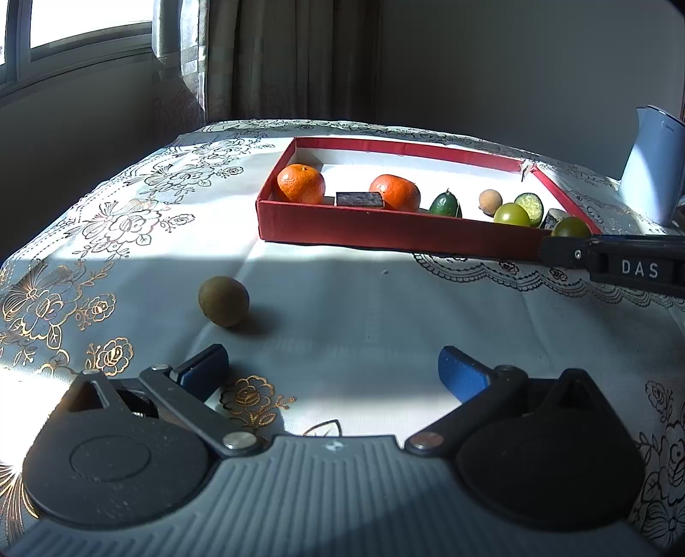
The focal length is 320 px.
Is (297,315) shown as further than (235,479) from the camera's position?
Yes

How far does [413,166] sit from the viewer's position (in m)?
0.369

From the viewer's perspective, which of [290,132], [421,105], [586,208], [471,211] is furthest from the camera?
[421,105]

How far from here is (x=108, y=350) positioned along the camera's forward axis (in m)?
0.146

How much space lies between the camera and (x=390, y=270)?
219mm

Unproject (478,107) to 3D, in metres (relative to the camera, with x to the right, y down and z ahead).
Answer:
(0.581, -0.661, 1.068)

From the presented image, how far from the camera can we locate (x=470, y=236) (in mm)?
221

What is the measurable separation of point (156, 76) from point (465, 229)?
0.776 metres

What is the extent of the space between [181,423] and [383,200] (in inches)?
7.78

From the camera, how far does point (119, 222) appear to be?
0.259 metres

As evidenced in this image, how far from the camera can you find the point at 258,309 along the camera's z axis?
18.3 cm

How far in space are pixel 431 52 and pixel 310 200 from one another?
3.907 feet

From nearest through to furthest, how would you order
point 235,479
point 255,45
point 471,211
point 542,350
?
point 235,479, point 542,350, point 471,211, point 255,45

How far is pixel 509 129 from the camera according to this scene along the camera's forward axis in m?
1.060

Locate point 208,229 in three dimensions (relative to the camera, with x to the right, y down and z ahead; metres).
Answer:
(-0.105, -0.036, 0.253)

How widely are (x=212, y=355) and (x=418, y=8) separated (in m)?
1.411

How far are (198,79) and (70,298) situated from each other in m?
0.611

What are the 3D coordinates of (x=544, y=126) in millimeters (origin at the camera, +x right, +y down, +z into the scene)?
(850, -585, 978)

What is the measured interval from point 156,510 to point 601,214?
54.5cm

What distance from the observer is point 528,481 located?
4.0 centimetres

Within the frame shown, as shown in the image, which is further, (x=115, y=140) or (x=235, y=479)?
(x=115, y=140)

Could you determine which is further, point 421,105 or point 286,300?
point 421,105

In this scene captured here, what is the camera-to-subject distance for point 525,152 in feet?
1.877
